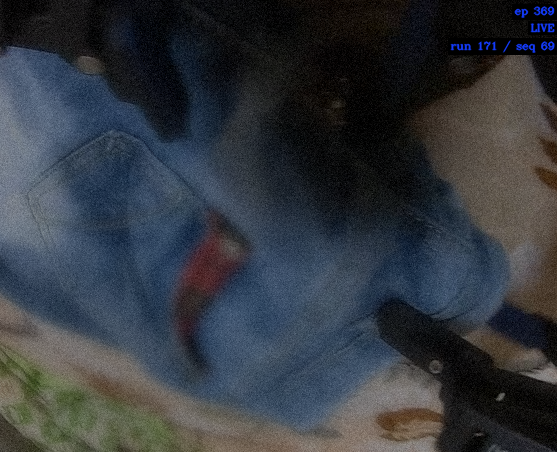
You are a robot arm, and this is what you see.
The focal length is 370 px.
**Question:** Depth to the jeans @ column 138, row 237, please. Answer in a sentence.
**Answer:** The jeans @ column 138, row 237 has a depth from the camera of 0.147 metres.

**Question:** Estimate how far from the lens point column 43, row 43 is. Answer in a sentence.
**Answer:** Looking through the camera, point column 43, row 43 is about 0.066 metres away.

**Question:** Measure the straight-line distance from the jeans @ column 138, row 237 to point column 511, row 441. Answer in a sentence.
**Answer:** Going straight from the jeans @ column 138, row 237 to point column 511, row 441 covers 0.155 metres.

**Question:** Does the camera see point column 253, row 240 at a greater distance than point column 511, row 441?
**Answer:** Yes

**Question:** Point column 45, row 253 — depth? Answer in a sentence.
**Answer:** The distance from the camera to point column 45, row 253 is 0.167 metres.

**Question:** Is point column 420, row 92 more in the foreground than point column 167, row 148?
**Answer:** Yes

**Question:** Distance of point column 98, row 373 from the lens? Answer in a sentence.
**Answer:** Seen from the camera, point column 98, row 373 lies at a depth of 0.347 metres.

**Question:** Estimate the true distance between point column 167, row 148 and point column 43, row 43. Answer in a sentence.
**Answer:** The distance of point column 167, row 148 from point column 43, row 43 is about 0.064 metres.

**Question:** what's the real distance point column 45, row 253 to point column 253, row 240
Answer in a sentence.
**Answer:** The distance of point column 45, row 253 from point column 253, row 240 is about 0.124 metres.

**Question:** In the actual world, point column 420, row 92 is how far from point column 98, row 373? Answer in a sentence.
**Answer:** A string stretched from point column 420, row 92 to point column 98, row 373 would measure 0.406 metres.

